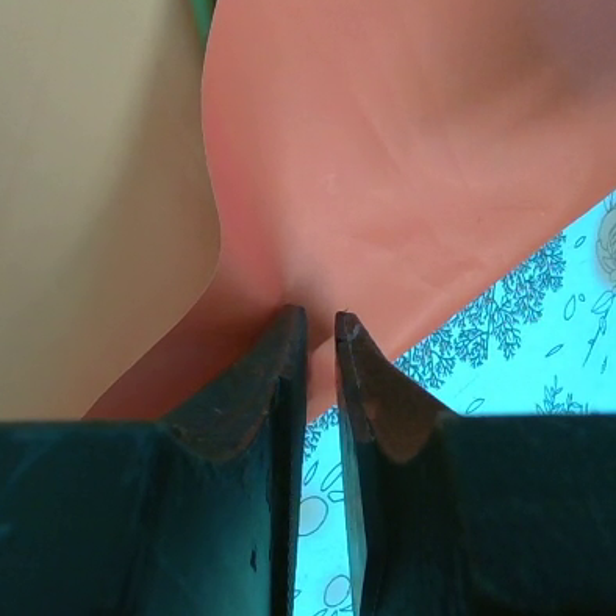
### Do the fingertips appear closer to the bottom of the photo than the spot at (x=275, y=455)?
No.

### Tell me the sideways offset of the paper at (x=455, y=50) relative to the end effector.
From here, 3.7 cm right.

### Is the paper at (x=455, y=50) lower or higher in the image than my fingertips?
The paper at (x=455, y=50) is higher in the image.

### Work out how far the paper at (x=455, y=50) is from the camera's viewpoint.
Close to 16.7 cm.

